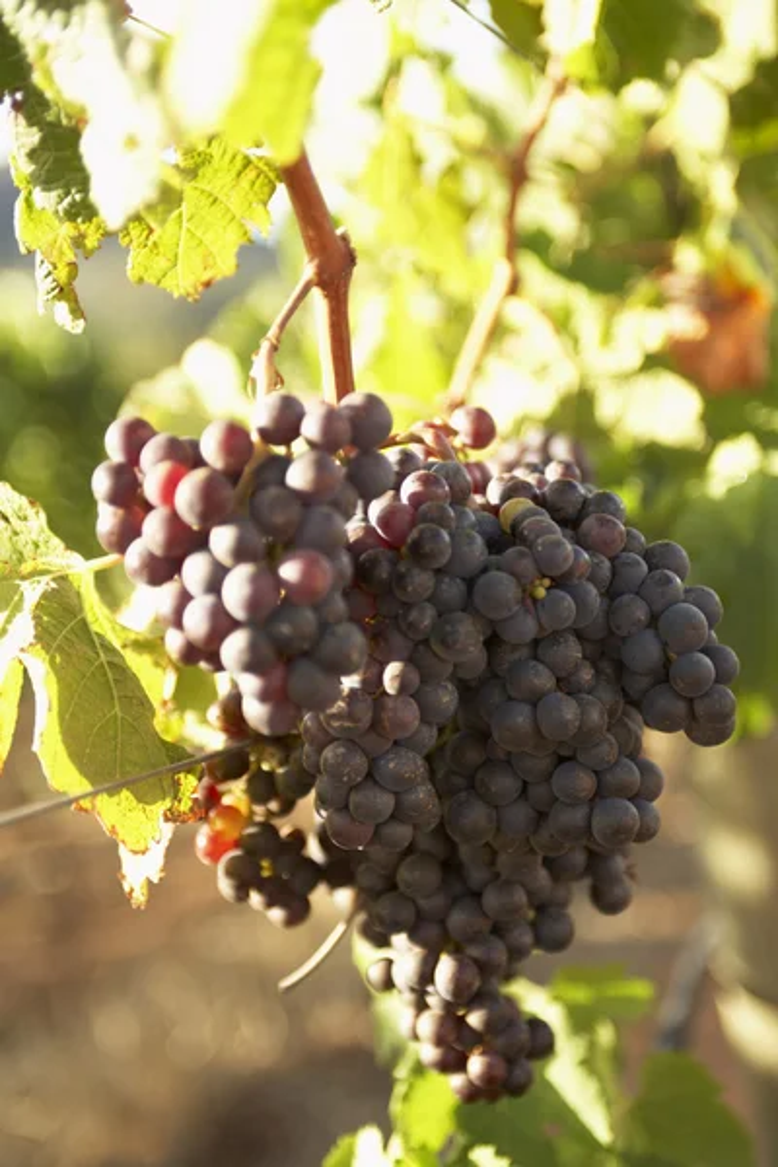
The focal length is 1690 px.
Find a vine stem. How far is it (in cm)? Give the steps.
Position in the image: (508, 242)
Edges: (454, 409), (555, 59)
Apparent span = sqrt((555 - 454)^2 + (409 - 59)^2) = 364 px
Real span ≈ 14.6 cm
Depth = focal length * real span / apparent span = 1690 * 14.6 / 364 = 67.8 cm
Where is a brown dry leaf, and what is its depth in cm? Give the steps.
Position in the image: (720, 333)
Edges: (695, 281), (747, 391)
Apparent span = sqrt((747 - 695)^2 + (391 - 281)^2) = 122 px
Real span ≈ 5.7 cm
Depth = focal length * real span / apparent span = 1690 * 5.7 / 122 = 79.0 cm
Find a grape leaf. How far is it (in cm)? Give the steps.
Position in the image: (96, 726)
Edges: (45, 586), (146, 893)
Apparent span = sqrt((146 - 45)^2 + (893 - 586)^2) = 323 px
Real span ≈ 9.4 cm
Depth = focal length * real span / apparent span = 1690 * 9.4 / 323 = 49.2 cm
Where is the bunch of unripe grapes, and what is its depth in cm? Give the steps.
Position in the image: (421, 691)
Edges: (257, 405), (549, 1047)
Apparent span = sqrt((549 - 257)^2 + (1047 - 405)^2) = 705 px
Real span ≈ 19.2 cm
Depth = focal length * real span / apparent span = 1690 * 19.2 / 705 = 46.0 cm
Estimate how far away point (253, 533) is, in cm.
41.3
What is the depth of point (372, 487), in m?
0.436
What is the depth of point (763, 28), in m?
0.686
